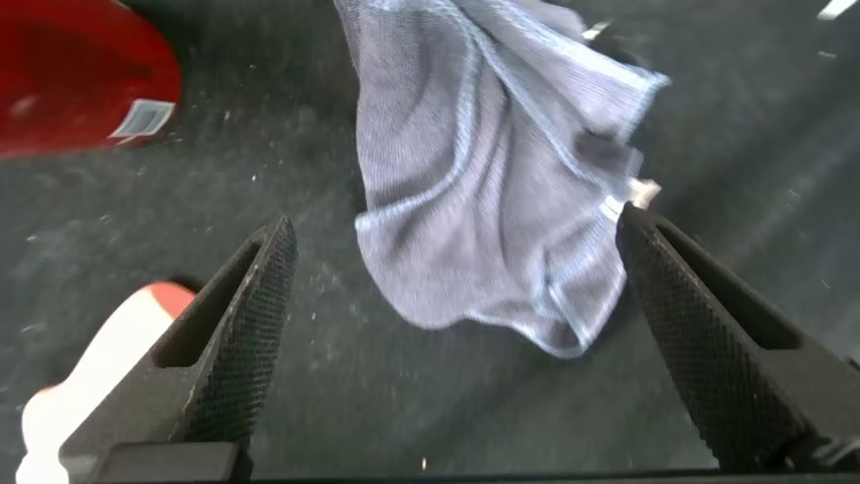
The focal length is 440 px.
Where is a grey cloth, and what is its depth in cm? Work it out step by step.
Position in the image: (497, 175)
Endpoints: (357, 138), (631, 196)
Size in the image = √((631 - 357)² + (196 - 138)²) = 280 px
Physical size ≈ 11.6 cm
Distance = focal length · physical size / size in the image = 440 · 11.6 / 280 = 18.2 cm
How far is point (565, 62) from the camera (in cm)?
16.3
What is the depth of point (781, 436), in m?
0.067
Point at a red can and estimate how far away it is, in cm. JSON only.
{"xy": [74, 74], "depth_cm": 11.3}
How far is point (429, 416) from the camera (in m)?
0.245
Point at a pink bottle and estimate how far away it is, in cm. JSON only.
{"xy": [93, 377], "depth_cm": 18.0}
